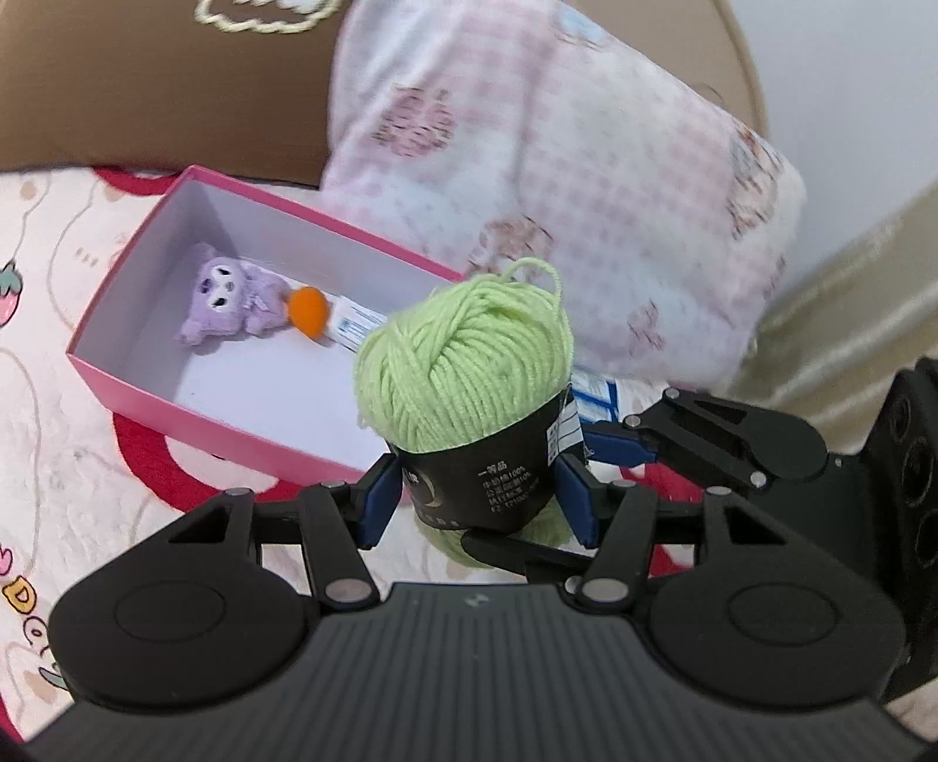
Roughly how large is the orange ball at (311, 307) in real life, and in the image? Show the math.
True size ≈ 4.2 cm
Edge pixels: (297, 329), (322, 292)
Apparent size = √((322 − 297)² + (329 − 292)²) = 45 px
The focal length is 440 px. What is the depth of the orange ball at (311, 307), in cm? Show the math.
Distance from the camera = focal length × true size / apparent size = 440 × 4.2 / 45 = 41.1 cm
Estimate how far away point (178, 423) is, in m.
0.260
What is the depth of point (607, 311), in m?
0.504
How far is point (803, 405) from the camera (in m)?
0.741
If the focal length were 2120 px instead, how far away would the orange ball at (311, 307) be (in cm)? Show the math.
Distance from the camera = focal length × true size / apparent size = 2120 × 4.2 / 45 = 197.9 cm
